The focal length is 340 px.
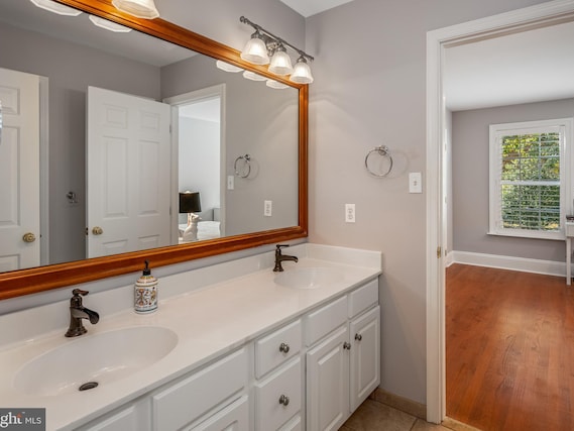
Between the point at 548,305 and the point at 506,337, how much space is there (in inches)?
49.0

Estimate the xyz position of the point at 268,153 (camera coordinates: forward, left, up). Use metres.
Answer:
(2.16, 0.11, 0.39)

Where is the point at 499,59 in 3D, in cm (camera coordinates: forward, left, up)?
(323, -205, 150)

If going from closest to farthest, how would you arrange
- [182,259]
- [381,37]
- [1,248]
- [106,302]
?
[1,248] < [106,302] < [182,259] < [381,37]

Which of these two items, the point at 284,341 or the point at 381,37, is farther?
the point at 381,37

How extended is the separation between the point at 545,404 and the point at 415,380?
33.2 inches

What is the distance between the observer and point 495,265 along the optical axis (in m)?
5.34

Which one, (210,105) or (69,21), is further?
(210,105)

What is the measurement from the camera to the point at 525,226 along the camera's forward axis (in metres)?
5.10

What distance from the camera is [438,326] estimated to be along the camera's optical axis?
6.02ft

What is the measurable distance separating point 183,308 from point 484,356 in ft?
7.85

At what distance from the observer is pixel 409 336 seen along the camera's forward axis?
1949 millimetres

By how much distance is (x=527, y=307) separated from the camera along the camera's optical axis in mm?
3649

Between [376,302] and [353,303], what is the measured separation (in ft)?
1.05

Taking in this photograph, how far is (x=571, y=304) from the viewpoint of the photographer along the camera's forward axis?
3.70 metres

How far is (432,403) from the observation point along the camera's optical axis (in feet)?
6.08

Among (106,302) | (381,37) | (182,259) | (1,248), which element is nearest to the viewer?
(1,248)

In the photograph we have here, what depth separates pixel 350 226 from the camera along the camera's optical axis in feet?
7.12

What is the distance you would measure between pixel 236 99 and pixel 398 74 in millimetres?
930

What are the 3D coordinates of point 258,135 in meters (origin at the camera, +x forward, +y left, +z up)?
(2.10, 0.17, 0.49)

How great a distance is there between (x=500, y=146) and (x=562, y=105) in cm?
90

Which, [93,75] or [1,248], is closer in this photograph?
[1,248]

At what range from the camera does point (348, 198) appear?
85.5 inches
